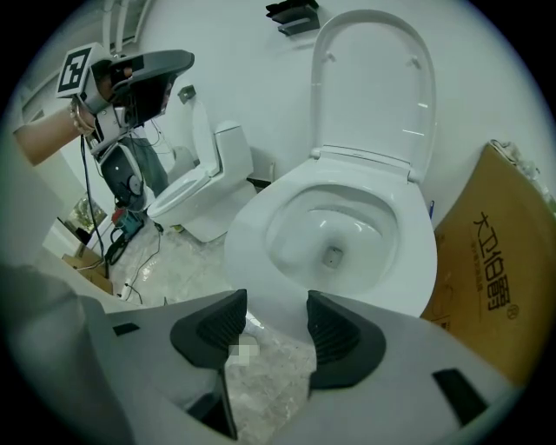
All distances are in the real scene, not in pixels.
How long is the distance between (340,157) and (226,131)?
1.875ft

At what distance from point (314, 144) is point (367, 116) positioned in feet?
0.67

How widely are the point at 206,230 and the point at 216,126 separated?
641 millimetres

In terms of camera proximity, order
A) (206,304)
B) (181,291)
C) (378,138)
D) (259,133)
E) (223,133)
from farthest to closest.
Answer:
(259,133)
(181,291)
(223,133)
(378,138)
(206,304)

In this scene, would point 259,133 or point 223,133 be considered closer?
point 223,133

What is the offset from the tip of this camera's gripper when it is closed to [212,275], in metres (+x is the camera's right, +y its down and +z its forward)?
(-0.372, 0.249, 0.583)

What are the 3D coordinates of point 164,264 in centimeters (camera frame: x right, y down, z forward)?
(-87.9, 31.6, 81.1)

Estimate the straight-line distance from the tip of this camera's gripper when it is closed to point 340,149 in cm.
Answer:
48.0

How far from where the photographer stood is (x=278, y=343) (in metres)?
0.42

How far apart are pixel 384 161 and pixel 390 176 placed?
0.05 meters

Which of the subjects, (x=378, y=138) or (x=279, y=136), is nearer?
(x=378, y=138)

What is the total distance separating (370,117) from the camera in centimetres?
28.5

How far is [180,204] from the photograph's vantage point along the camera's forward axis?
0.58 meters

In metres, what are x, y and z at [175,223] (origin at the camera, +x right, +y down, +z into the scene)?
(-0.582, -0.002, 0.635)

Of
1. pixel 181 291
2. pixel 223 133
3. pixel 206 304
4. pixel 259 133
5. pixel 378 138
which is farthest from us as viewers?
pixel 259 133

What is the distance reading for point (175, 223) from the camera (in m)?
0.64

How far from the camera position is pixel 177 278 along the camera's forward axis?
2.327 feet

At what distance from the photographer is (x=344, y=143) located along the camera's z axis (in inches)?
14.97

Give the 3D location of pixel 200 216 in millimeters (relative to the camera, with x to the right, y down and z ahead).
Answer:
(-481, -46, 748)

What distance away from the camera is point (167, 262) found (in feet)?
2.68

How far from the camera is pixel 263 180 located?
3.681 ft

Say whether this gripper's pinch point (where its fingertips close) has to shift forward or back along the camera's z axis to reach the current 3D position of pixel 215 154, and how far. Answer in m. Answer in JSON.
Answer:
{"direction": "forward", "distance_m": 0.508}

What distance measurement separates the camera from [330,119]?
0.36 m

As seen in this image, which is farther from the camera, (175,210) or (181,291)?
(181,291)

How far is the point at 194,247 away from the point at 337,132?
1.08 meters

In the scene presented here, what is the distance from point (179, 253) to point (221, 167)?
721mm

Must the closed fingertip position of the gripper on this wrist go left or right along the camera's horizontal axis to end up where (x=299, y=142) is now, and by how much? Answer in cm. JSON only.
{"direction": "right", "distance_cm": 13.6}
